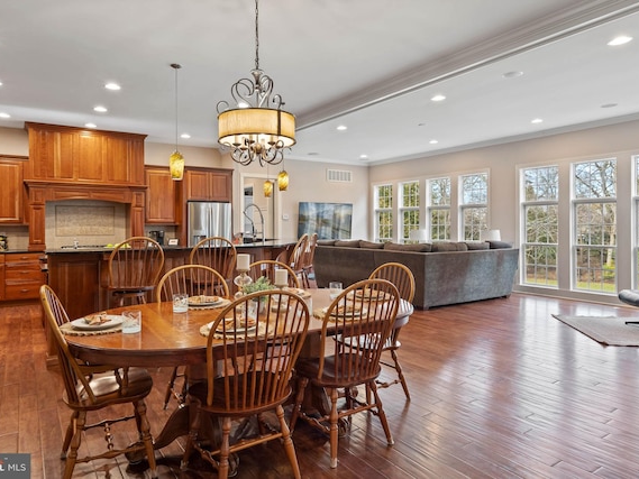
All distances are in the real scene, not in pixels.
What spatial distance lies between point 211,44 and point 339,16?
120 centimetres

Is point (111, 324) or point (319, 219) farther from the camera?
point (319, 219)

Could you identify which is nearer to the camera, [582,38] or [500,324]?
[582,38]

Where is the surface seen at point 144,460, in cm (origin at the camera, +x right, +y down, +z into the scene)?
(-91, 115, 223)

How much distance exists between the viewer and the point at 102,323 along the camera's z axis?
2161 millimetres

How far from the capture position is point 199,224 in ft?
25.8

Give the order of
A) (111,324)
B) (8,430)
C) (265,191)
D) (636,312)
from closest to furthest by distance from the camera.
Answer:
(111,324), (8,430), (636,312), (265,191)

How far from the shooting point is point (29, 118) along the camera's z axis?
623cm

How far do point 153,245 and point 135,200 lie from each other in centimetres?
331

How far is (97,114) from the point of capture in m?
6.11

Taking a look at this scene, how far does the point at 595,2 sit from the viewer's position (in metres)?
3.14

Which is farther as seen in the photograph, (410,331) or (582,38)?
(410,331)

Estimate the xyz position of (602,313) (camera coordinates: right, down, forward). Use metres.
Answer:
(3.77, 0.99, 5.84)

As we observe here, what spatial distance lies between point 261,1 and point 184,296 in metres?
2.14

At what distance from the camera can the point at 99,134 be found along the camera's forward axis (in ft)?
22.5

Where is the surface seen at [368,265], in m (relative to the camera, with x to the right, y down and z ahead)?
(0.77, 0.41, 6.79)

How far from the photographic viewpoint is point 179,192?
309 inches

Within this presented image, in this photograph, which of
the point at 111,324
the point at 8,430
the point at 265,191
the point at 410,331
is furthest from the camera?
the point at 265,191

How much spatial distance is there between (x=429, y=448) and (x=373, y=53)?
11.0 ft

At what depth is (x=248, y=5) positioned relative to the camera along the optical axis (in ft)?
10.3

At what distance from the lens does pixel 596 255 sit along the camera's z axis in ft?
22.5

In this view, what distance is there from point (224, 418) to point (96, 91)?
4600 millimetres

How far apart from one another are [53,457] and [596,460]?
2822 millimetres
